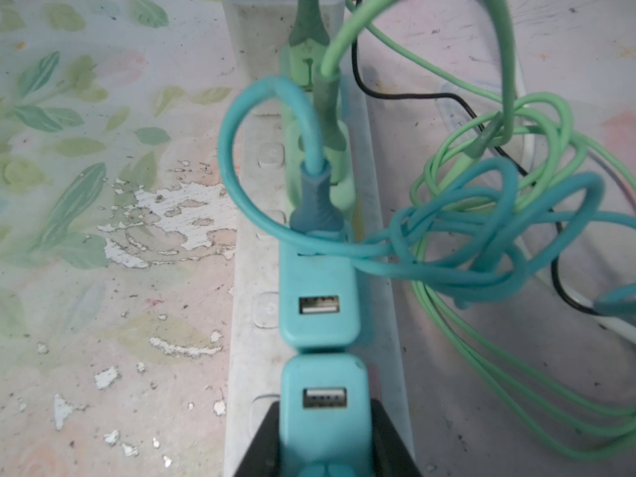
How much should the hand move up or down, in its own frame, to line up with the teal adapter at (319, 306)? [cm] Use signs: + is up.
3.7
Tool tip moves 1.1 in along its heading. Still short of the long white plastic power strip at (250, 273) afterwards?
Yes
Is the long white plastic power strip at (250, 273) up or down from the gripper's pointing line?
up
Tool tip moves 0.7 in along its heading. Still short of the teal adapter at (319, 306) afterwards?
No
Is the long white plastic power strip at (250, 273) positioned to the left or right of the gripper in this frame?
left
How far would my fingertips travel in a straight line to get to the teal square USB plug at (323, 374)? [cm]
2.5
